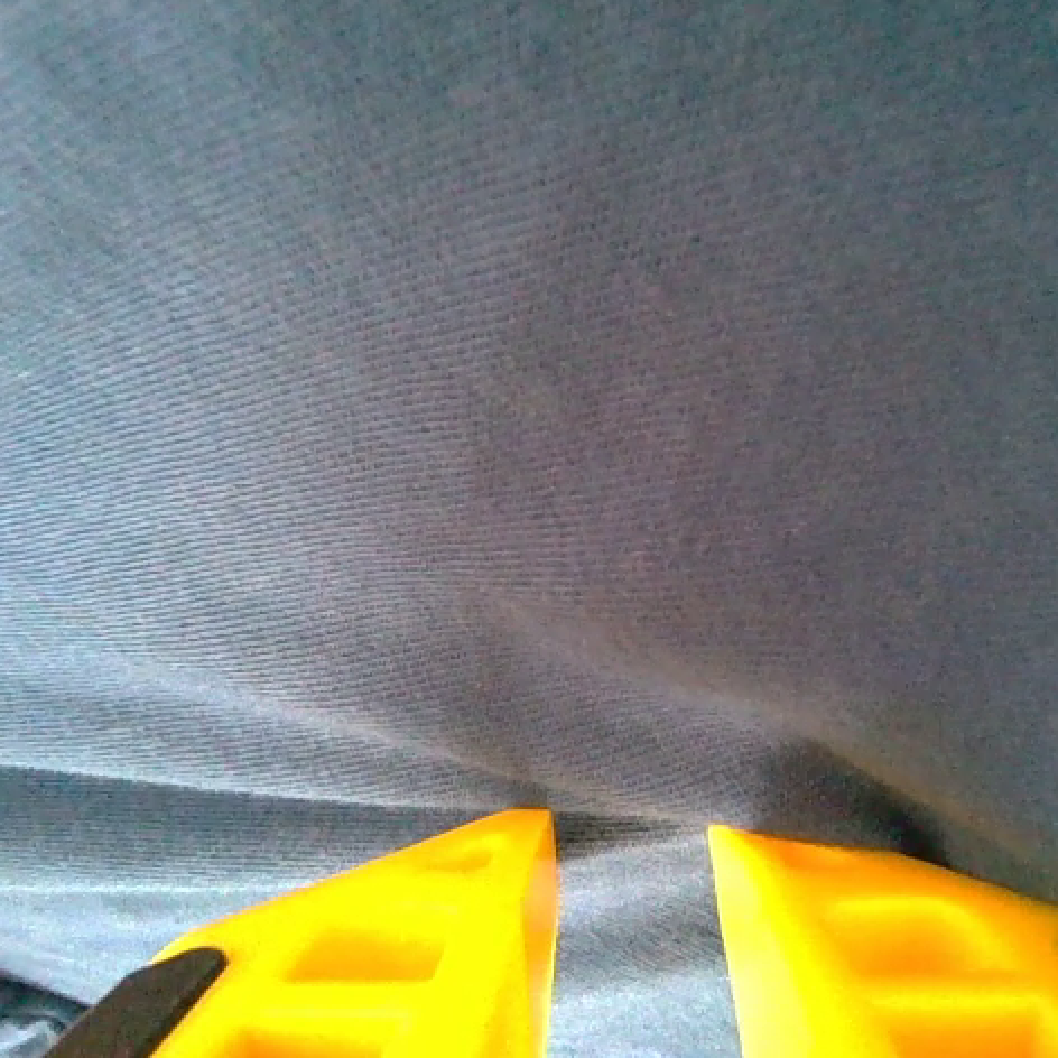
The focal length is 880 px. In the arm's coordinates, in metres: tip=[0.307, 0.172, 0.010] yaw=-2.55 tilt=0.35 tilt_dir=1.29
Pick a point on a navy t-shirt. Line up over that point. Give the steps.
Navy t-shirt: pixel (637, 429)
Going straight down, the gripper lands at: (645, 835)
Offset right in the picture ≈ -0.001 m
Offset up in the picture ≈ 0.051 m
Picture right, in the arm's axes = (cos(yaw), sin(yaw)) = (cos(-2.55), sin(-2.55)) = (-0.830, -0.558)
Picture up, in the arm's axes = (-sin(yaw), cos(yaw)) = (0.558, -0.830)
Move = offset right × picture right + offset up × picture up = -0.001 × (-0.830, -0.558) + 0.051 × (0.558, -0.830) = (0.029, -0.042) m
Target = tip + move = (0.307, 0.172) + (0.029, -0.042) = (0.336, 0.130) m
Length of the move = √(0.029² + (-0.042)²) = 0.051 m
Lined up already (within 0.02 m)? 0.051 ≥ 0.02, so no
